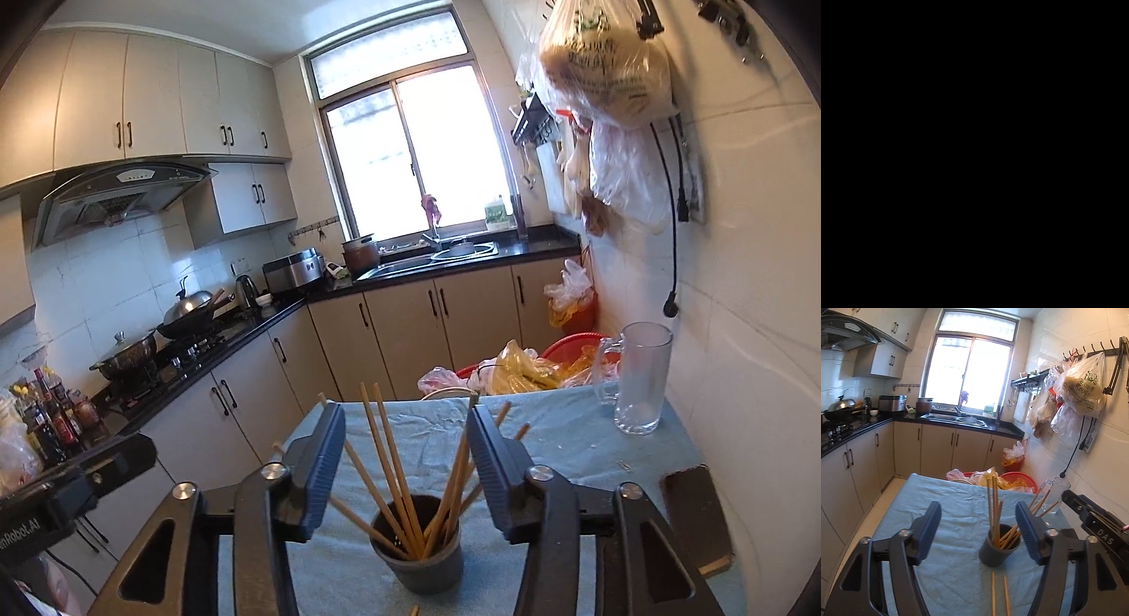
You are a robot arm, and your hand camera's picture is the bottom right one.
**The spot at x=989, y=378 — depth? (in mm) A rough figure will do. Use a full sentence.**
The camera's distance to the spot at x=989, y=378 comes out to 1792 mm.

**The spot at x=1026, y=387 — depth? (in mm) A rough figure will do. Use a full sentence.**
The camera's distance to the spot at x=1026, y=387 comes out to 1470 mm.

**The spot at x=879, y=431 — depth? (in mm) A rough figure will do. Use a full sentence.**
The camera's distance to the spot at x=879, y=431 comes out to 1143 mm.

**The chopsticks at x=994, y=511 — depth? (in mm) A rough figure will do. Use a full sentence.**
The camera's distance to the chopsticks at x=994, y=511 comes out to 316 mm.

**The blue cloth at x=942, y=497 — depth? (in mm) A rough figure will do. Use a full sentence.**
The camera's distance to the blue cloth at x=942, y=497 comes out to 527 mm.

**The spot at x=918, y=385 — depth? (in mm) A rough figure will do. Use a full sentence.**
The camera's distance to the spot at x=918, y=385 comes out to 1707 mm.

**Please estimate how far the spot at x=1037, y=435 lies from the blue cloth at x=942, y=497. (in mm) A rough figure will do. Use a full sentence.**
The segment joining the spot at x=1037, y=435 and the blue cloth at x=942, y=497 has a length of 907 mm.

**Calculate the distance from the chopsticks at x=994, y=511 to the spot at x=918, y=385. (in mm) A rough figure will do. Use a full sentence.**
A straight line from the chopsticks at x=994, y=511 to the spot at x=918, y=385 would be 2006 mm long.

